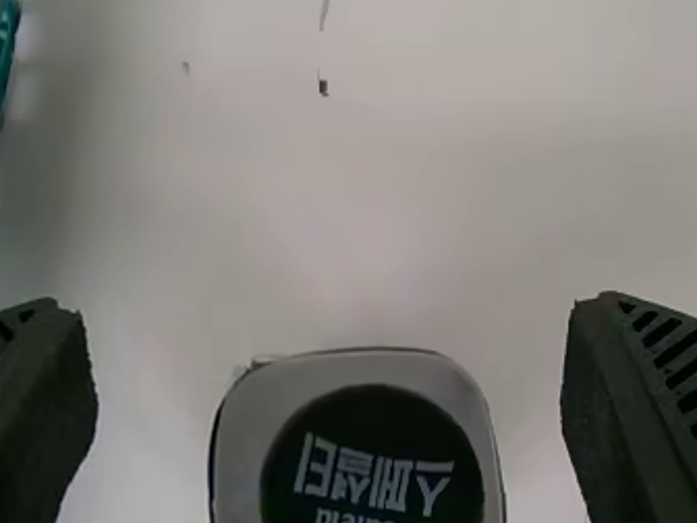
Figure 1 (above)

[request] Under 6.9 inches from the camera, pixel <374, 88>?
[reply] no
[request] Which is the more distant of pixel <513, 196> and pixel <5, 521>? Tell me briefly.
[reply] Pixel <513, 196> is the farther one.
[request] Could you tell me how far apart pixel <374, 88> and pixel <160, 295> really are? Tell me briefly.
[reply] Approximately 4.8 inches.
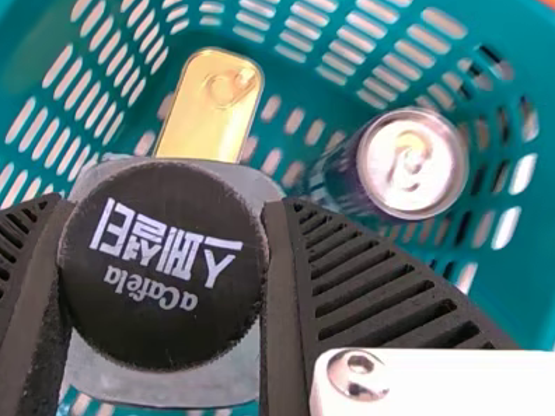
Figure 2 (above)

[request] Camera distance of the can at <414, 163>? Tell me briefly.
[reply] It's roughly 11.0 inches from the lens.
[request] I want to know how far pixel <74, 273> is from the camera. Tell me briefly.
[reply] I'd estimate 3.8 inches.
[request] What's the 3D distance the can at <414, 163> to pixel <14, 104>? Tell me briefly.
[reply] Around 7.7 inches, point to point.
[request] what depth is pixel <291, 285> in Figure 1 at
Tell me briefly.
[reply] Around 12.5 inches.
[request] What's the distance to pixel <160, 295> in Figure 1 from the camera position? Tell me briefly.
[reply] Maybe 12.4 inches.
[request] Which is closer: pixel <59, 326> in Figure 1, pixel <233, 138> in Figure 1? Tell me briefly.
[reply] Pixel <59, 326> in Figure 1 is the nearer one.
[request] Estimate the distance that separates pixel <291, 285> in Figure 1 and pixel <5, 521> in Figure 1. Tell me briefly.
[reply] Roughly 9.0 inches.
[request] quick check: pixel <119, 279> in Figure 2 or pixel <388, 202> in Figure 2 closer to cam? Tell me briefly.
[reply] Pixel <119, 279> in Figure 2, by the look of it.
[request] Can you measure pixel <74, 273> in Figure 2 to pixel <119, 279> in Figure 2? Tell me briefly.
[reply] Around 0.3 inches.
